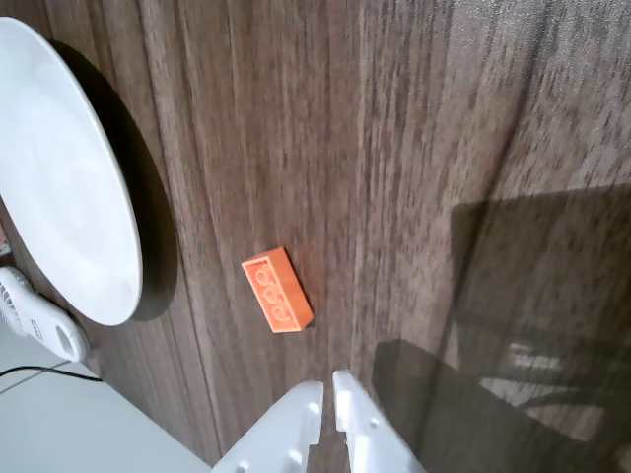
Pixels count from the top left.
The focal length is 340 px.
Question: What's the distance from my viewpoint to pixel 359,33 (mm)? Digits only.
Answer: 101

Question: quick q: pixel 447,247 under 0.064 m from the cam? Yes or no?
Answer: no

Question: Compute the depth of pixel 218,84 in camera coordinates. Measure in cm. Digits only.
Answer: 13.9

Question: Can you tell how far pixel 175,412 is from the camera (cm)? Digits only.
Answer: 29.4

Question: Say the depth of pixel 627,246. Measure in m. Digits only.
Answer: 0.082

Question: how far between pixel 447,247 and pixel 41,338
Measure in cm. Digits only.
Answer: 43.8

